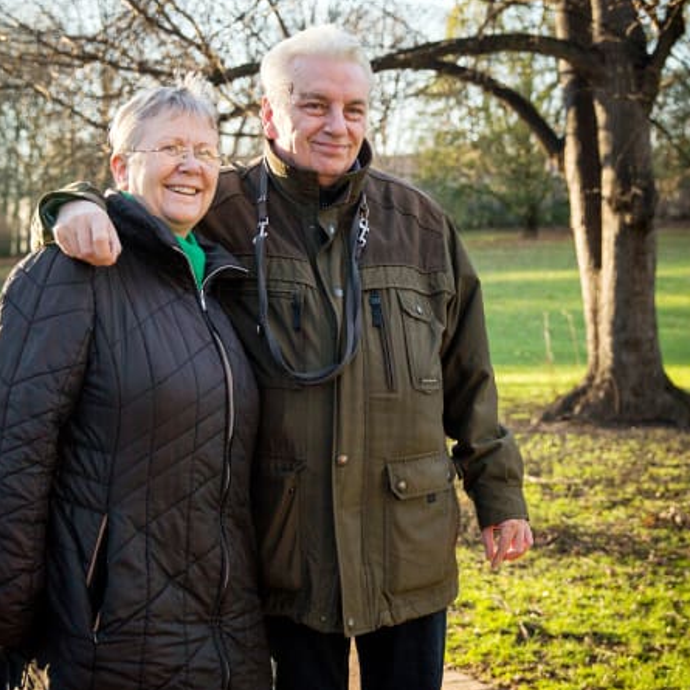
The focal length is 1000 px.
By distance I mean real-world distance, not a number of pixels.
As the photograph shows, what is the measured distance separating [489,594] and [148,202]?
11.5 feet

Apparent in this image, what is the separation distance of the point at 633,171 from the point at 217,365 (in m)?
7.46

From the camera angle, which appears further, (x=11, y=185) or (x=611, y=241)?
(x=11, y=185)

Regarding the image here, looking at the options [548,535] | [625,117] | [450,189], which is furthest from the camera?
[450,189]

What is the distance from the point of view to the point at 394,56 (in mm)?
7341

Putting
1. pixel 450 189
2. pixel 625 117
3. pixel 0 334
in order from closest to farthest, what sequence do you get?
pixel 0 334 → pixel 625 117 → pixel 450 189

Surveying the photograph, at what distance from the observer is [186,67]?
6959 millimetres

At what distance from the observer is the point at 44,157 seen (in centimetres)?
919

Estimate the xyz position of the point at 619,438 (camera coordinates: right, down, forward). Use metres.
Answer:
(2.46, 0.83, 9.06)

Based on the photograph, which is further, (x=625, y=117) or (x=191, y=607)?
(x=625, y=117)

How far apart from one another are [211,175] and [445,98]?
761 cm

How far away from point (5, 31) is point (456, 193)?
30085 mm

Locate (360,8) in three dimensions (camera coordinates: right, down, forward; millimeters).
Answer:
(114, -2455, 7203)

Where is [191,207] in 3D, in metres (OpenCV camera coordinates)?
(-0.38, -0.34, 2.44)

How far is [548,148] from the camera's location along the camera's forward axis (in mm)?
10036

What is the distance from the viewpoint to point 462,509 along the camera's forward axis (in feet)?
23.3

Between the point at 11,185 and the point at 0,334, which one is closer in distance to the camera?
the point at 0,334

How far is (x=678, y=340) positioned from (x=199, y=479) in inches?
641

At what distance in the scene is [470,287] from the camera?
2866mm

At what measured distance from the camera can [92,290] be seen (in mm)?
2234

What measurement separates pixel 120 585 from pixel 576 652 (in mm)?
2888

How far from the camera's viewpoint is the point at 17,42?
6.96 metres

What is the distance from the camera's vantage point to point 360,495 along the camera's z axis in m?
2.51
